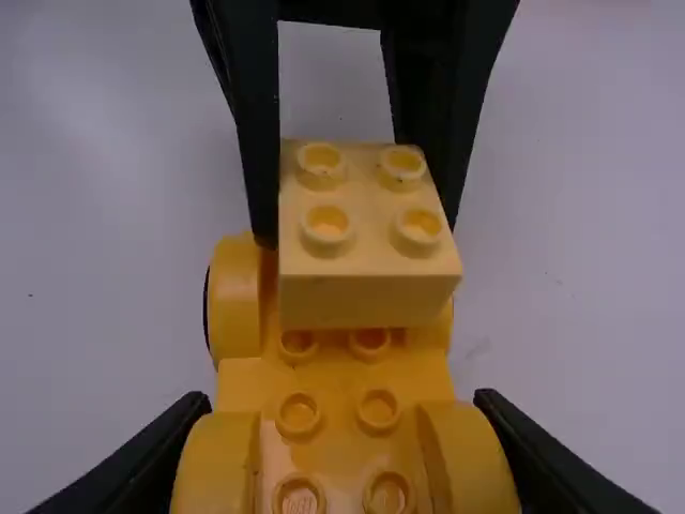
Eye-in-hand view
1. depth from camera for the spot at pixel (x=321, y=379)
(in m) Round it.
0.09 meters.
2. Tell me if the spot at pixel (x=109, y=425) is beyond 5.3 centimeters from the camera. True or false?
True.
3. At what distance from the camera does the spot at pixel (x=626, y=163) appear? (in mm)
186 millimeters.
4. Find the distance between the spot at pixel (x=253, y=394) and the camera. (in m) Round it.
0.09 meters.
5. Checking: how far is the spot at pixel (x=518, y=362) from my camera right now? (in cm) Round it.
12 centimeters.
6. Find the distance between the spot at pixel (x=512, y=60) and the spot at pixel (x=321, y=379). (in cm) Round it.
24 centimeters.
